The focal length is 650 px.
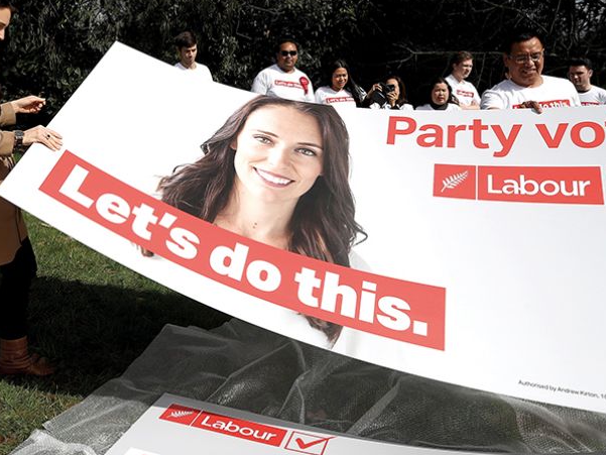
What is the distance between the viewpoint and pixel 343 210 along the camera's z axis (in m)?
2.81

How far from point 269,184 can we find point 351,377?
0.99 m

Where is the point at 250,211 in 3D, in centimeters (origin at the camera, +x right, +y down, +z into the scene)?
(-22, -7, 277)

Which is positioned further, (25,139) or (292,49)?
(292,49)

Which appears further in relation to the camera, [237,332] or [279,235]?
[237,332]

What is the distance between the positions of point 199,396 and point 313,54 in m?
10.8

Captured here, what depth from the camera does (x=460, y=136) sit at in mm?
2945

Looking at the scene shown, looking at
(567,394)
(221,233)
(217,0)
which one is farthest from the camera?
(217,0)

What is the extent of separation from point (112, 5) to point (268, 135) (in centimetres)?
885

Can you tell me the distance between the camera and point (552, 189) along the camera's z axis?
2.66 m

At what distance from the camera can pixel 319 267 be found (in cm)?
256

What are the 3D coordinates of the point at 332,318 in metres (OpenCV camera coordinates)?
(0.11, 0.33, 2.37)

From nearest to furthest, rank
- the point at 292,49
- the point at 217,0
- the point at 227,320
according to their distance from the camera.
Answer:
1. the point at 227,320
2. the point at 292,49
3. the point at 217,0

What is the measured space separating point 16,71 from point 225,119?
375 inches

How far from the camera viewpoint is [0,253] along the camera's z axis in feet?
8.50

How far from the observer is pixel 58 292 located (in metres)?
4.33

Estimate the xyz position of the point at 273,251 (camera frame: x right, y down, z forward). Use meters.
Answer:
(-0.12, 0.10, 2.59)

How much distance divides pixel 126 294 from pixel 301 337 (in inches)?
94.3

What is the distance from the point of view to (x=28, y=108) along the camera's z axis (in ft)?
9.79

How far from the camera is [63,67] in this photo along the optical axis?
11.0 m

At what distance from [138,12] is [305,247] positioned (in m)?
9.30

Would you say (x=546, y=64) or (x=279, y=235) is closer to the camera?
(x=279, y=235)

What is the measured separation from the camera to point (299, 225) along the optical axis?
2.75 m
